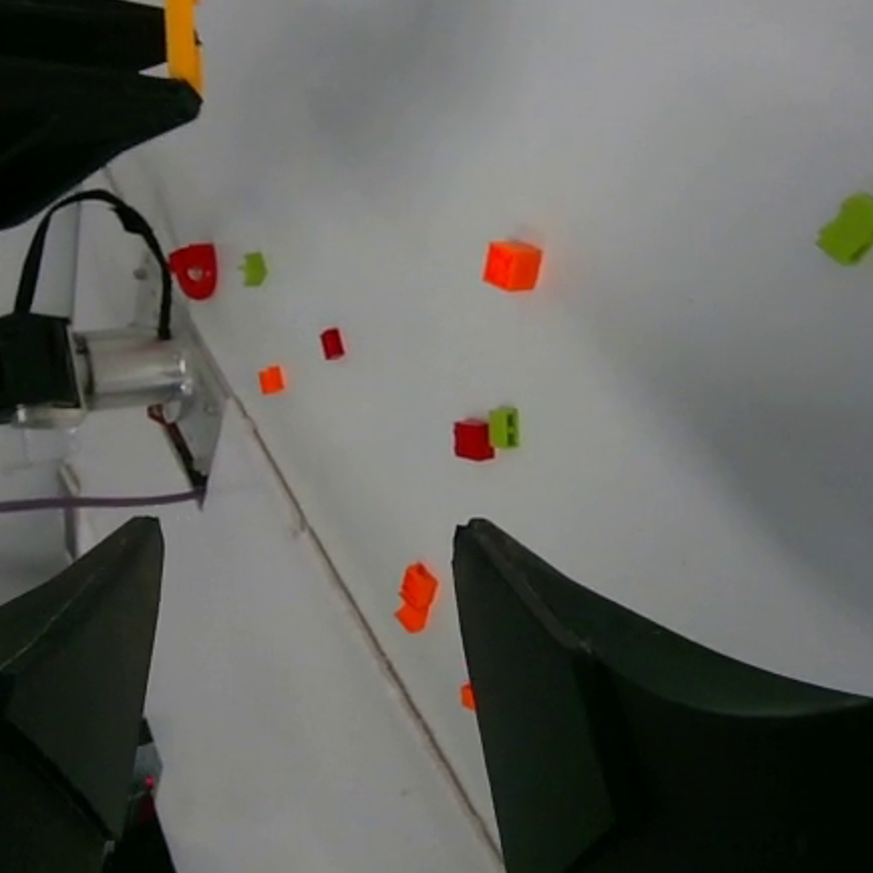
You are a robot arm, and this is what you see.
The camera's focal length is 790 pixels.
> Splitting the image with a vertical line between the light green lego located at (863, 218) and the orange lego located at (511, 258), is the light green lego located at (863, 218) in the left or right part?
right
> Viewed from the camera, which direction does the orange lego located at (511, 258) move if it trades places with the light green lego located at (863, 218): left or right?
right
